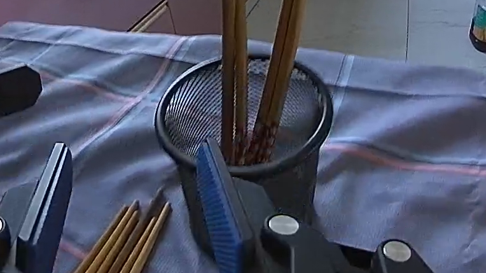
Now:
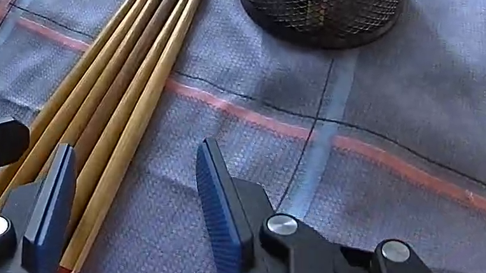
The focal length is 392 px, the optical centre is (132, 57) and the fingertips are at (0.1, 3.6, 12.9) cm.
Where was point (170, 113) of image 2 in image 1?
out of view
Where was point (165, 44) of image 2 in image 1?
[134, 260]
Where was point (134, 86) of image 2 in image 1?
out of view
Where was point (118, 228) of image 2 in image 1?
out of view
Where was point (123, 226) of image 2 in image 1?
out of view
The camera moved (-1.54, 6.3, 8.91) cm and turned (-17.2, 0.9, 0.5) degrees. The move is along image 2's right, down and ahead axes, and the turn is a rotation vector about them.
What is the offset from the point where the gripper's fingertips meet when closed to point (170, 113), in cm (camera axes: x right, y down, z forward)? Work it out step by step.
Same point in image 1: out of view, so can't triangulate
Depth by eye ≈ 14.8 cm
Right of the camera = (x − centre x) × depth ÷ focal length = (170 − 132) × 14.8 ÷ 392 = 1.4 cm
Down from the camera = (y − centre y) × depth ÷ focal length = (113 − 57) × 14.8 ÷ 392 = 2.1 cm
From the fingertips = (right, down, depth) − fingertips = (1.4, 2.1, 14.8) − (0.1, 3.6, 12.9) = (1.3, -1.5, 1.9) cm
If I closed now, would that point be between the fingertips? no
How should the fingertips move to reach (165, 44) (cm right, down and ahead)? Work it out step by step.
Same point in image 1: (134, 260)
Lens distortion: too large to triangulate
Depth by eye ≈ 16.6 cm
Right of the camera = (x − centre x) × depth ÷ focal length = (165 − 132) × 16.6 ÷ 392 = 1.4 cm
Down from the camera = (y − centre y) × depth ÷ focal length = (44 − 57) × 16.6 ÷ 392 = -0.6 cm
From the fingertips = (right, down, depth) − fingertips = (1.4, -0.6, 16.6) − (0.1, 3.6, 12.9) = (1.3, -4.2, 3.7) cm
If I closed now, would that point be between the fingertips? no
